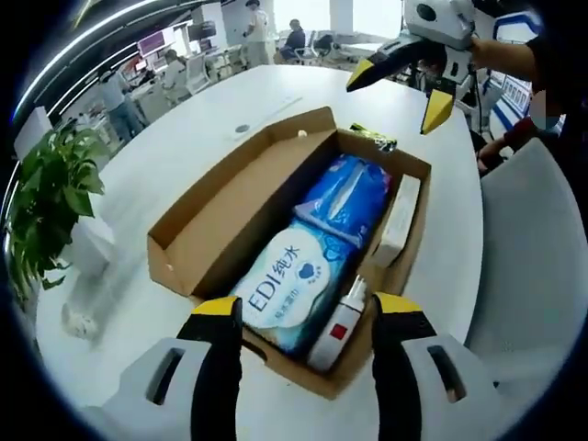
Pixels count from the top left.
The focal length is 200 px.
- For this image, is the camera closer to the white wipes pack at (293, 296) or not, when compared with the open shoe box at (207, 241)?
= Yep.
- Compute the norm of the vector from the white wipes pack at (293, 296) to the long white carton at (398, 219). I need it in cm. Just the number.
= 14.4
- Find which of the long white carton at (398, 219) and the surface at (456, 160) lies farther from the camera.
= surface at (456, 160)
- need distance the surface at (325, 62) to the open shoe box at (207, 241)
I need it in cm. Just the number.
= 451.8
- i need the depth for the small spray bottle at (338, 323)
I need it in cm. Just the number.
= 17.8
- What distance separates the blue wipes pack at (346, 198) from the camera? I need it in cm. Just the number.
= 23.5
